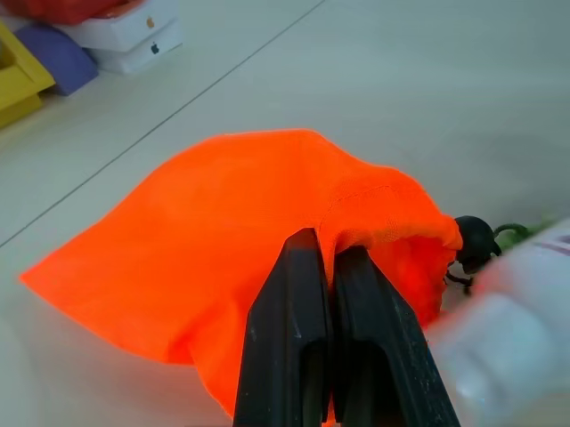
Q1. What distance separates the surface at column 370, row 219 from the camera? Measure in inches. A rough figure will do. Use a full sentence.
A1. The surface at column 370, row 219 sits 3in from the camera.

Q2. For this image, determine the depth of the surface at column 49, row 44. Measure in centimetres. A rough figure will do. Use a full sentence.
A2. The surface at column 49, row 44 sits 34cm from the camera.

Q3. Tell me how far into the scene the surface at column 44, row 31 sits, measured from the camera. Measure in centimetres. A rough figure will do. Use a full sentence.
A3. The range from the camera to the surface at column 44, row 31 is 34cm.

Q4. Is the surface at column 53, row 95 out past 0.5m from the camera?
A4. No

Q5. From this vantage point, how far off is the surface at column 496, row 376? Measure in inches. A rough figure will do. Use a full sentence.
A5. The camera sees the surface at column 496, row 376 at a depth of 4in.

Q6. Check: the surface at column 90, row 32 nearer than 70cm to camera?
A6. Yes

